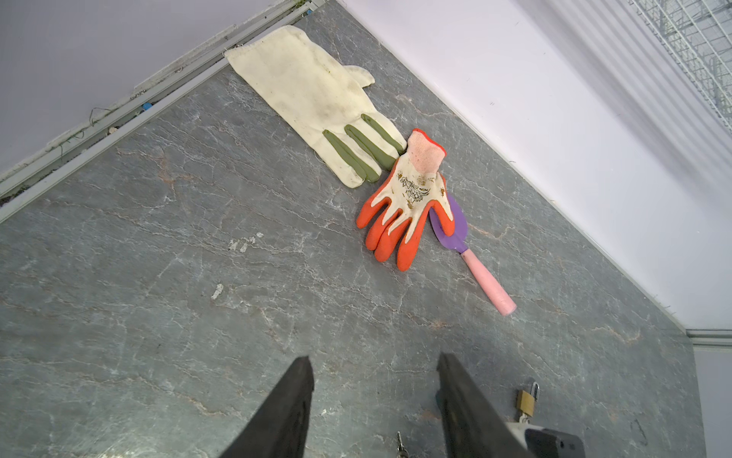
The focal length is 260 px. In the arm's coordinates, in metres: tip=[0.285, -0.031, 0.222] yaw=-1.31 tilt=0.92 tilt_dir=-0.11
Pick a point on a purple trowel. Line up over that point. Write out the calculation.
Purple trowel: at (453, 242)
Spot straight below the gripper: (282, 348)
Error right in the picture ≈ 0.241 m
Error up in the picture ≈ 0.136 m
Picture right, in the arm's axes = (cos(yaw), sin(yaw)) = (cos(-1.31), sin(-1.31)) = (0.258, -0.966)
Picture up, in the arm's axes = (-sin(yaw), cos(yaw)) = (0.966, 0.258)
Move = error right · picture right + error up · picture up = 0.241 · (0.258, -0.966) + 0.136 · (0.966, 0.258) = (0.194, -0.198) m
Goal = tip + move = (0.285, -0.031) + (0.194, -0.198) = (0.479, -0.229) m
Distance to move = √(0.194² + (-0.198)²) = 0.277 m
Already lined up (within 0.02 m)? 0.277 ≥ 0.02, so no
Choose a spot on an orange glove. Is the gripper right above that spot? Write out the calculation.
Orange glove: at (413, 193)
Spot straight below the gripper: (282, 348)
Error right in the picture ≈ 0.162 m
Error up in the picture ≈ 0.195 m
Picture right, in the arm's axes = (cos(yaw), sin(yaw)) = (cos(-1.31), sin(-1.31)) = (0.258, -0.966)
Picture up, in the arm's axes = (-sin(yaw), cos(yaw)) = (0.966, 0.258)
Move = error right · picture right + error up · picture up = 0.162 · (0.258, -0.966) + 0.195 · (0.966, 0.258) = (0.230, -0.106) m
Goal = tip + move = (0.285, -0.031) + (0.230, -0.106) = (0.515, -0.137) m
Distance to move = √(0.230² + (-0.106)²) = 0.253 m
Lined up (within 0.02 m)? 0.253 ≥ 0.02, so no
